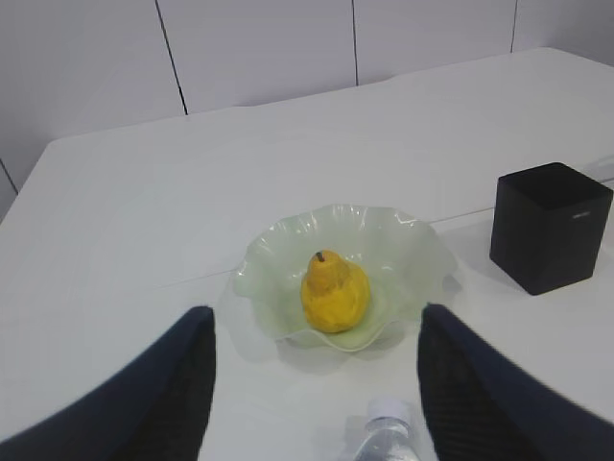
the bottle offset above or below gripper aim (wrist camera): down: 189 mm
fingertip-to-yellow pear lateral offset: right: 22 mm
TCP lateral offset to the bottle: right: 51 mm
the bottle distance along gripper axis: 145 mm
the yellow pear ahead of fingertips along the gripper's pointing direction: 278 mm
